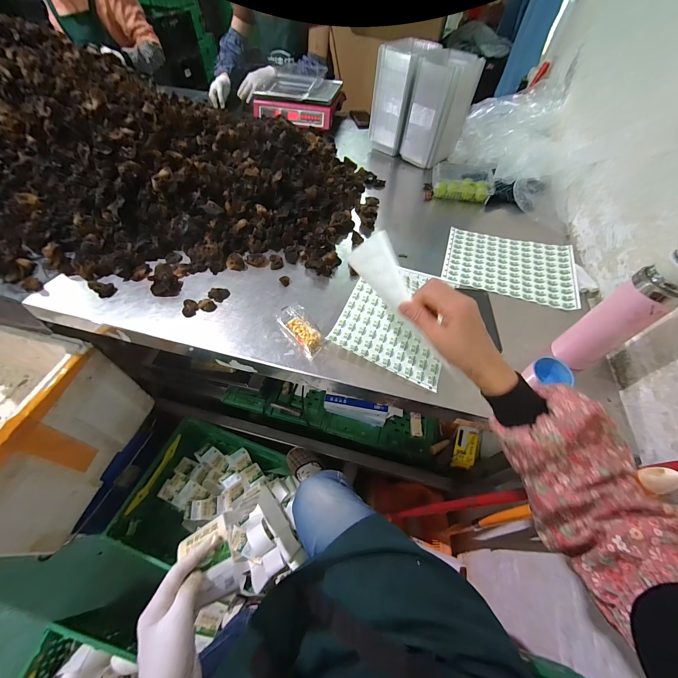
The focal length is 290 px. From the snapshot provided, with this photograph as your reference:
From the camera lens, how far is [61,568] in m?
0.934

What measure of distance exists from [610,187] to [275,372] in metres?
0.864

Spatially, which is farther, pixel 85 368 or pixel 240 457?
pixel 240 457

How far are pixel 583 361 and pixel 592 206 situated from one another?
46.7 centimetres

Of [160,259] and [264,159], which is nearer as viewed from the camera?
[160,259]

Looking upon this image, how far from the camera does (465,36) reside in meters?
1.560

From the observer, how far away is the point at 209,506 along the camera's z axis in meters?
0.983

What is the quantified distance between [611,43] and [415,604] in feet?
4.520

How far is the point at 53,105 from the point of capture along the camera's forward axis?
627 mm

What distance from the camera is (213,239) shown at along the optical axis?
654 millimetres

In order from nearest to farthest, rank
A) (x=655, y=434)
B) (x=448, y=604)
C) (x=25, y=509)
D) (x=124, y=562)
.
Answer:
1. (x=448, y=604)
2. (x=655, y=434)
3. (x=25, y=509)
4. (x=124, y=562)

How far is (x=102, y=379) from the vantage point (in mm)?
740

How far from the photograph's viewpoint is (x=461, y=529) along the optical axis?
35.50 inches

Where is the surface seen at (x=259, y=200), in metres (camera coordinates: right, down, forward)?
(-0.198, -0.345, 0.716)

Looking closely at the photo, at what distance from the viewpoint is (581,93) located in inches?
34.37

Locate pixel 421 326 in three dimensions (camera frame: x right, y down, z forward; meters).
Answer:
(0.095, -0.014, 0.334)

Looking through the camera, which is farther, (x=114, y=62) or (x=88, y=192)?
(x=114, y=62)

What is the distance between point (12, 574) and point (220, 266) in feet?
3.926

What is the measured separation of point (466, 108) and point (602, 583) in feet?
3.688

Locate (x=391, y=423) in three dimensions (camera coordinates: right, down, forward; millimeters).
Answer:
(190, 307, 1043)

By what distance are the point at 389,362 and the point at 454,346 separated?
0.661ft

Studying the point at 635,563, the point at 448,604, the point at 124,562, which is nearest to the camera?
the point at 635,563

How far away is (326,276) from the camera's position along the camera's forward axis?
640mm
